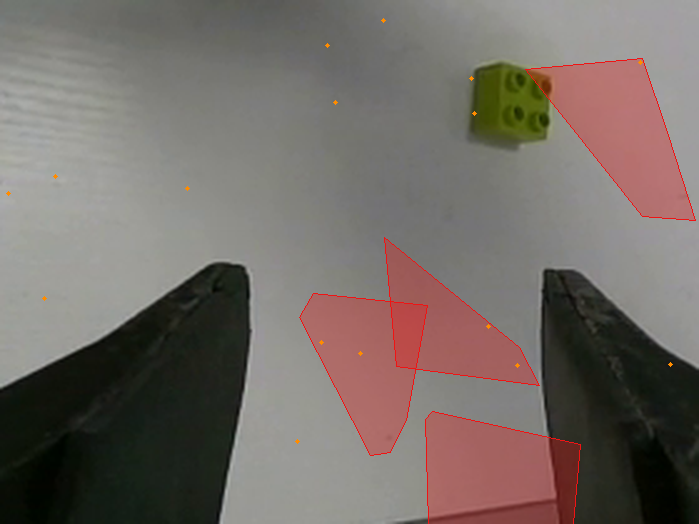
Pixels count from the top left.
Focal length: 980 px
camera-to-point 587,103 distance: 0.497 meters.
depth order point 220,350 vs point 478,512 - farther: Point 478,512.
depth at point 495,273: 0.461 meters.
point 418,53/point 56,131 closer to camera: Point 56,131.
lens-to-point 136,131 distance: 0.366 meters.
